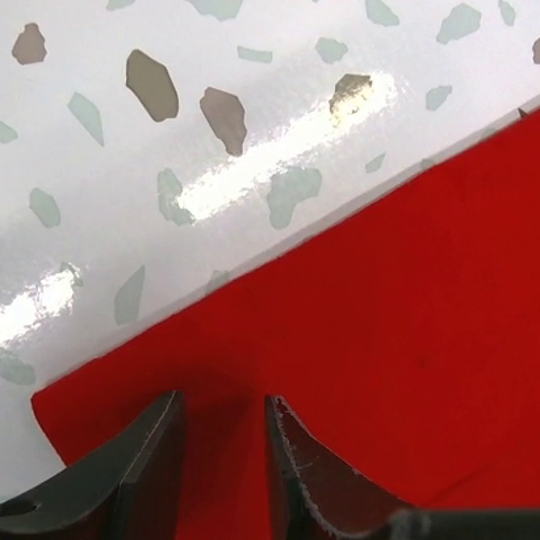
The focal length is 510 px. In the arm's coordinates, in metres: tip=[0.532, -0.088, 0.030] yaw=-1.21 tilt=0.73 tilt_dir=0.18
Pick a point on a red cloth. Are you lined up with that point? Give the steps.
Red cloth: at (463, 337)
Where the gripper would land if lowered vertically: (217, 390)
Error right in the image ~ 0.085 m
Error up in the image ~ 0.015 m
Image right, in the arm's axes = (cos(yaw), sin(yaw)) = (cos(-1.21), sin(-1.21)) = (0.353, -0.936)
Image up, in the arm's axes = (-sin(yaw), cos(yaw)) = (0.936, 0.353)
Move = error right * image right + error up * image up = 0.085 * (0.353, -0.936) + 0.015 * (0.936, 0.353) = (0.044, -0.074) m
New position = tip + move = (0.532, -0.088) + (0.044, -0.074) = (0.576, -0.162) m
Length of the move = sqrt(0.044**2 + (-0.074)**2) = 0.086 m
Lined up (within 0.02 m)? 0.086 >= 0.02, so no
